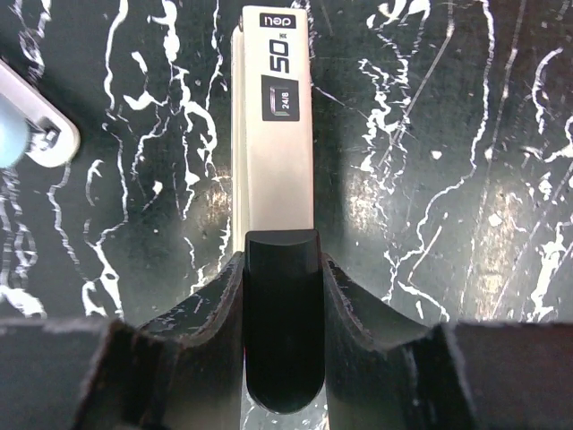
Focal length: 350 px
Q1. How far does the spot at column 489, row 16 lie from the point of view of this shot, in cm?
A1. 17.0 centimeters

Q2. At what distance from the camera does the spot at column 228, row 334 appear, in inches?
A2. 3.8 inches

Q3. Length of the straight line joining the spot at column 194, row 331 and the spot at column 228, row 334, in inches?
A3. 1.0 inches

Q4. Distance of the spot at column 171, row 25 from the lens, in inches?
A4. 7.2 inches

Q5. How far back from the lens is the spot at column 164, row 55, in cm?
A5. 18.6 centimeters

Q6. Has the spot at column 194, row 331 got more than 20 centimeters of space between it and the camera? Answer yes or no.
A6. no

